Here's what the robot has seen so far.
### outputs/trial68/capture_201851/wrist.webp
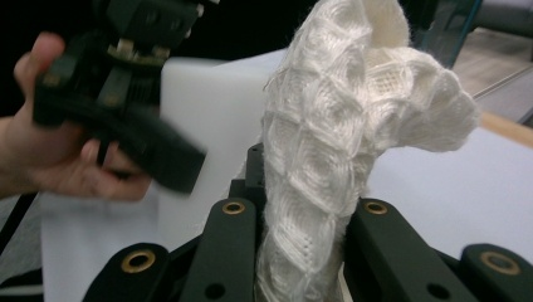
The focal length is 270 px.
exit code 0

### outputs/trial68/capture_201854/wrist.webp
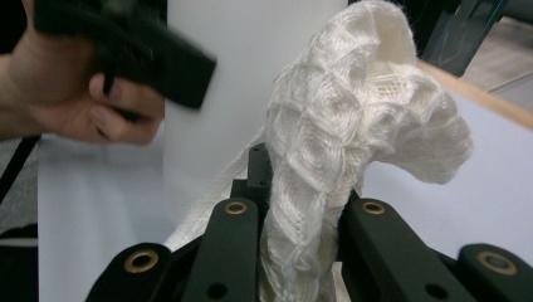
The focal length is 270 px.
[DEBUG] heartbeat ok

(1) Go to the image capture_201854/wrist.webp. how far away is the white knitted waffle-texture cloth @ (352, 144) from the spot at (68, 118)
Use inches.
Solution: approximately 8.2 inches
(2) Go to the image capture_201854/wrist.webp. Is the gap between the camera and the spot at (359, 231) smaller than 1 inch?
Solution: nope
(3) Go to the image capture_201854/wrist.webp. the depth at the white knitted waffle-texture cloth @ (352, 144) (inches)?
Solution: approximately 2.8 inches
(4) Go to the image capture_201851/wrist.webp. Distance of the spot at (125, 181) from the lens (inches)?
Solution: approximately 8.2 inches
